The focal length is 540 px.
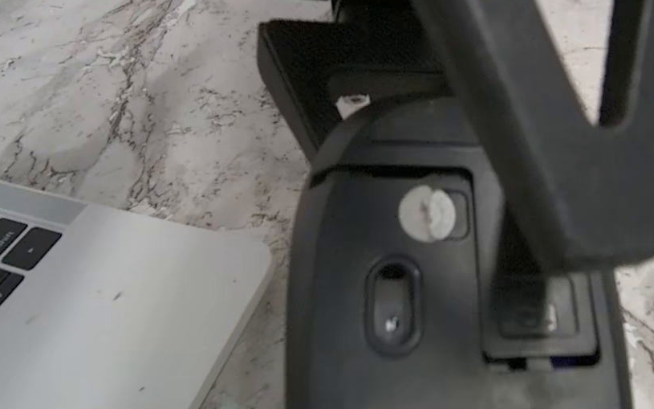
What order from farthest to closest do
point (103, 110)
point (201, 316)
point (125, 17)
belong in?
point (125, 17) → point (103, 110) → point (201, 316)

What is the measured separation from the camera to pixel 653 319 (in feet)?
0.547

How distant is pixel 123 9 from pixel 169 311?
23.7 centimetres

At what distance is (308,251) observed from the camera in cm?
8.5

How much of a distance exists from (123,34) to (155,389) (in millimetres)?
230

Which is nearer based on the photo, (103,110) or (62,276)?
(62,276)

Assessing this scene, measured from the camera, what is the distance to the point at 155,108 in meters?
0.302

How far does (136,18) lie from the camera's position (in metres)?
0.366

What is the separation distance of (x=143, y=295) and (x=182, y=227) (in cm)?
3.0

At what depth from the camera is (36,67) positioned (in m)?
0.352

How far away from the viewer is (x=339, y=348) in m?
0.079

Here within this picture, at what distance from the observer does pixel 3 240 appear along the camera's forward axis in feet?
0.839

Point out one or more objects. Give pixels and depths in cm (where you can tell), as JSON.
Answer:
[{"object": "marble tabletop", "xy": [50, 55], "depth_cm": 35.8}, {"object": "laptop", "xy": [50, 322], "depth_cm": 22.3}, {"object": "wireless mouse receiver", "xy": [535, 319]}]

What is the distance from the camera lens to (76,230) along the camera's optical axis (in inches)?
9.83

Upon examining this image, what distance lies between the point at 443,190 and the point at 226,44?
0.871 feet

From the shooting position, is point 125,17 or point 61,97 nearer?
point 61,97

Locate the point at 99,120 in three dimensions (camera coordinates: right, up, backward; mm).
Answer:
(-110, 42, -306)

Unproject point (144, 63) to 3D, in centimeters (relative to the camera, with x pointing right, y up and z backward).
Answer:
(-9.8, 7.5, -33.1)
